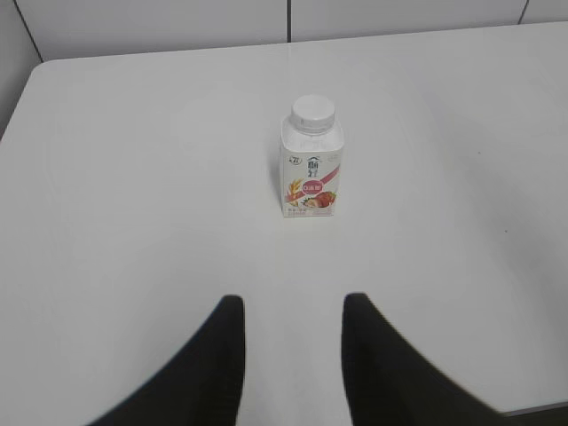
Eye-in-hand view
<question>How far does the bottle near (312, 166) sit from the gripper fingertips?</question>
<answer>Approx. 276 mm.</answer>
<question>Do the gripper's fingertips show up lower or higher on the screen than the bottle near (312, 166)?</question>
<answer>Lower.</answer>
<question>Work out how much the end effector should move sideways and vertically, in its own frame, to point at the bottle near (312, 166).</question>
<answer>21 mm to the right and 37 mm down.</answer>
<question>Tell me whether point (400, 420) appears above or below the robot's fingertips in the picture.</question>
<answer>Below.</answer>
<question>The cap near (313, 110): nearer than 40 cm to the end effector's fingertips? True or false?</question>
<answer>True.</answer>
